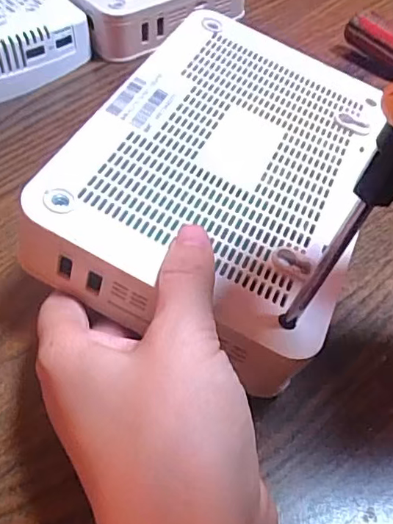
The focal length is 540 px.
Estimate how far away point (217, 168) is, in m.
0.227
